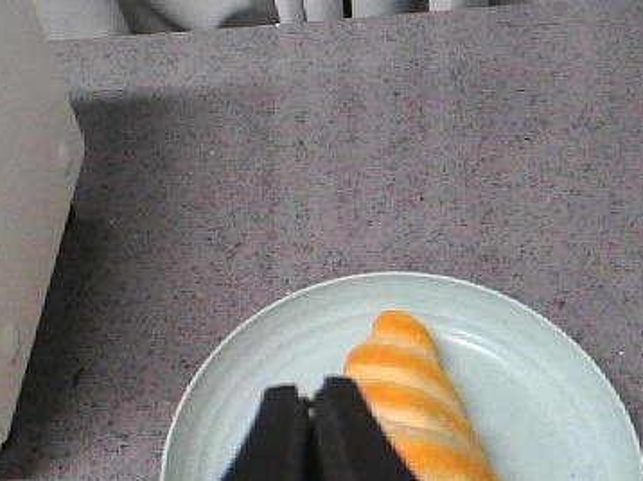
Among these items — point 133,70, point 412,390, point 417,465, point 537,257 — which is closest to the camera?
point 417,465

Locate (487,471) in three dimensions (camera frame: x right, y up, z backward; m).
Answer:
(0.067, -0.092, -0.357)

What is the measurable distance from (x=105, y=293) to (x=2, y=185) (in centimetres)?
10.6

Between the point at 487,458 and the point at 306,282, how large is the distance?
0.446 ft

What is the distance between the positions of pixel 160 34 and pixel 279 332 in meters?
0.301

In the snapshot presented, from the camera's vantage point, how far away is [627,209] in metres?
0.490

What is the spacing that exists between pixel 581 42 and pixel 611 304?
0.732 ft

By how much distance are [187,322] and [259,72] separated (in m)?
0.213

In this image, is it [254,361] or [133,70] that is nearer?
[254,361]

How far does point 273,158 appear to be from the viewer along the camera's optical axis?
0.545 meters

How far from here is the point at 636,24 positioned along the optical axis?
0.602 meters

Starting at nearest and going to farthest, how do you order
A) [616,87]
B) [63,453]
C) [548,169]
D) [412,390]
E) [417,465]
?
[417,465]
[412,390]
[63,453]
[548,169]
[616,87]

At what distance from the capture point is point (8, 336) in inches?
15.45

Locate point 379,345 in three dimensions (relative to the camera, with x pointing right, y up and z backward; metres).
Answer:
(0.026, -0.048, -0.401)

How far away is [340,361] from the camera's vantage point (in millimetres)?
434

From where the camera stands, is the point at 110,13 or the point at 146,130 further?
the point at 110,13

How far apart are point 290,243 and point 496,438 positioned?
161 mm

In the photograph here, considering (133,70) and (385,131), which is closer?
(385,131)

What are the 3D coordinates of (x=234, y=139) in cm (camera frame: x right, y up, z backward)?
(-5.6, 6.5, -56.1)

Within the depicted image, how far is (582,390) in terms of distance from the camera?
39.7 centimetres

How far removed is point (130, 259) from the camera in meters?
0.499

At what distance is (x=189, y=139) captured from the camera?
0.563m

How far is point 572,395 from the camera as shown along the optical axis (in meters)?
0.401
